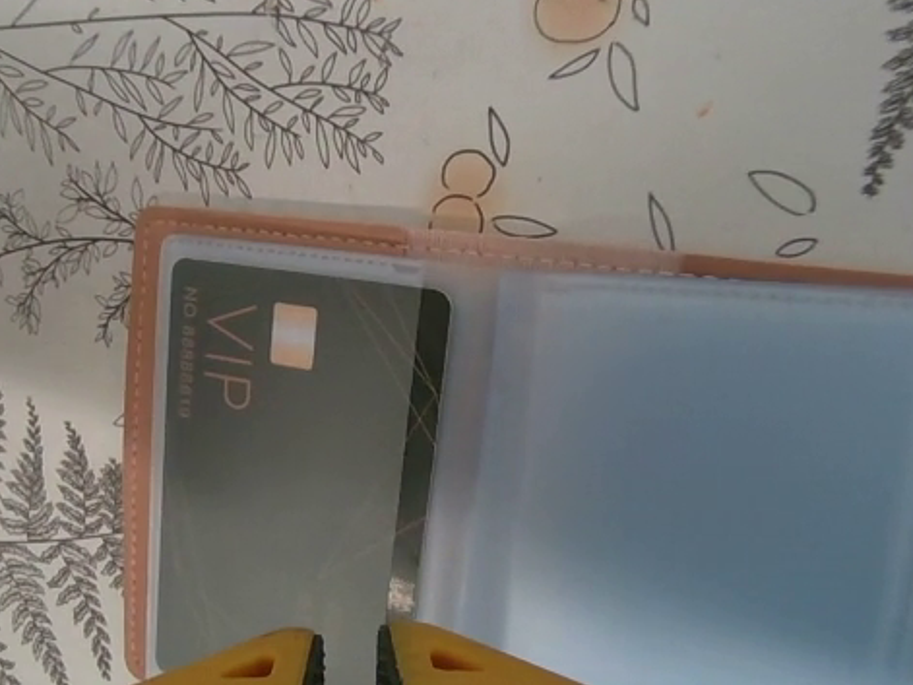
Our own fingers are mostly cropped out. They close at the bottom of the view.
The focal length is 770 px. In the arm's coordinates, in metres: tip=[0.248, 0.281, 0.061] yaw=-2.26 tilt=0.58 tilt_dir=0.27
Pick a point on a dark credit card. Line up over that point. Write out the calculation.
Dark credit card: pixel (287, 503)
Going straight down, the gripper lands at: (458, 561)
Gap right in the picture ≈ -0.033 m
Gap up in the picture ≈ 0.005 m
Picture right, in the arm's axes = (cos(yaw), sin(yaw)) = (cos(-2.26), sin(-2.26)) = (-0.636, -0.772)
Picture up, in the arm's axes = (-sin(yaw), cos(yaw)) = (0.772, -0.636)
Move = gap right × picture right + gap up × picture up = -0.033 × (-0.636, -0.772) + 0.005 × (0.772, -0.636) = (0.025, 0.022) m
New position = tip + move = (0.248, 0.281) + (0.025, 0.022) = (0.273, 0.303) m
Length of the move = √(0.025² + 0.022²) = 0.033 m
Lined up before moving (within 0.02 m)? 0.033 ≥ 0.02, so no
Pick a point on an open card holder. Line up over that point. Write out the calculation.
Open card holder: pixel (658, 482)
Going straight down, the gripper lands at: (458, 561)
Gap right in the picture ≈ 0.030 m
Gap up in the picture ≈ 0.017 m
Picture right, in the arm's axes = (cos(yaw), sin(yaw)) = (cos(-2.26), sin(-2.26)) = (-0.636, -0.772)
Picture up, in the arm's axes = (-sin(yaw), cos(yaw)) = (0.772, -0.636)
Move = gap right × picture right + gap up × picture up = 0.030 × (-0.636, -0.772) + 0.017 × (0.772, -0.636) = (-0.006, -0.034) m
New position = tip + move = (0.248, 0.281) + (-0.006, -0.034) = (0.242, 0.247) m
Length of the move = √((-0.006)² + (-0.034)²) = 0.035 m
Lined up before moving (within 0.02 m)? 0.035 ≥ 0.02, so no
